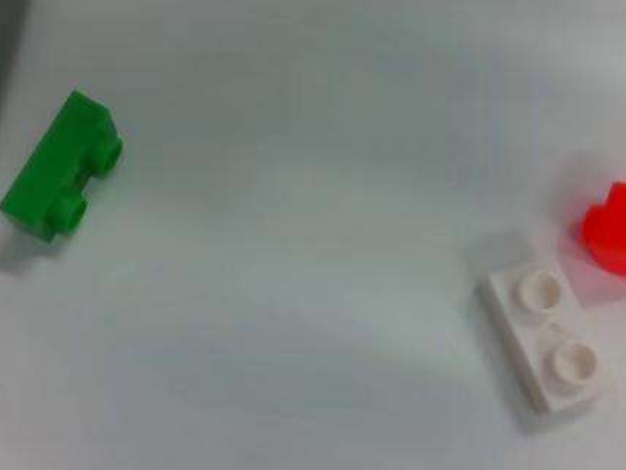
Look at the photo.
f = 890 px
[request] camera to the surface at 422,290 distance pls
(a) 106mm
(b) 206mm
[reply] b
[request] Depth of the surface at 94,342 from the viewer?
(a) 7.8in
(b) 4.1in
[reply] a
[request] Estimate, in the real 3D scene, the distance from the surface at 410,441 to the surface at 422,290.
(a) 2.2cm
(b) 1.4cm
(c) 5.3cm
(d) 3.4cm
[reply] d
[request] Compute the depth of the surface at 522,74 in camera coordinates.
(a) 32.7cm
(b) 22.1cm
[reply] b
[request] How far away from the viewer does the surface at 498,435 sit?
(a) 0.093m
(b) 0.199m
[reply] b
